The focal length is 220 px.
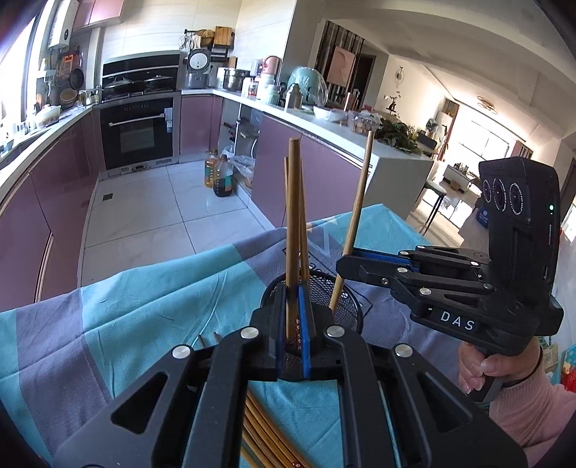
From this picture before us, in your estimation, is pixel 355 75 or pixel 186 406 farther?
pixel 355 75

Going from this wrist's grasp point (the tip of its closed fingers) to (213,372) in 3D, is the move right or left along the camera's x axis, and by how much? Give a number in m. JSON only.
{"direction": "left", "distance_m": 0.023}

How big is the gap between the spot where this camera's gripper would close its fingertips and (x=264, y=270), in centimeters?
17.4

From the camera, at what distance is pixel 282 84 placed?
142.6 centimetres

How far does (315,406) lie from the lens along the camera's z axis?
176 millimetres

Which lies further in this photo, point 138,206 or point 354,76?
point 354,76

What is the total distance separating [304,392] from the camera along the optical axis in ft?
0.615

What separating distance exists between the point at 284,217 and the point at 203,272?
1003 millimetres

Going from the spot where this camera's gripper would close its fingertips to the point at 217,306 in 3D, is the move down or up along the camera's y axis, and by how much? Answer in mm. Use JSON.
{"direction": "down", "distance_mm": 52}

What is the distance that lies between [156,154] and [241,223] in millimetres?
1276

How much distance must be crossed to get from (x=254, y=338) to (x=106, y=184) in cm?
231.2

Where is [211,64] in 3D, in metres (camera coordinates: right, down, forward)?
(-0.864, -1.867, 1.835)

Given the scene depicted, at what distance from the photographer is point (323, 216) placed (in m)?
0.962

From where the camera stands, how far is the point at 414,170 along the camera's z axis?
0.825 meters

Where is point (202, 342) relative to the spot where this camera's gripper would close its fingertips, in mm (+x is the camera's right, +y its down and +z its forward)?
(-92, 82, 71)

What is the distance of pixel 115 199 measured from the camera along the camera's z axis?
1.418 m

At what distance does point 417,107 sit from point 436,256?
18.045ft

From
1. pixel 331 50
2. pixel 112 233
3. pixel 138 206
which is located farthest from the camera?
pixel 331 50

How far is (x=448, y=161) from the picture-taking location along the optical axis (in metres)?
3.842

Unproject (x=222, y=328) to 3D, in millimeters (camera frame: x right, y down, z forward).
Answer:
(-74, 106, 222)

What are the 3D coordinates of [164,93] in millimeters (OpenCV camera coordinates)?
(-1142, -1271, 1489)

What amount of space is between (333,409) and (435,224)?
3.292 metres

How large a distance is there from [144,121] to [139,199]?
0.784 meters

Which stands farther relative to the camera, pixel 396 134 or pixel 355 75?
pixel 355 75

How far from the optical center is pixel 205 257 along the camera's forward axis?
298 millimetres

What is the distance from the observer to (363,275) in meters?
0.140

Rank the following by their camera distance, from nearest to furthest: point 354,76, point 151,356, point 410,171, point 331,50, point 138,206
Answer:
point 151,356, point 410,171, point 138,206, point 331,50, point 354,76
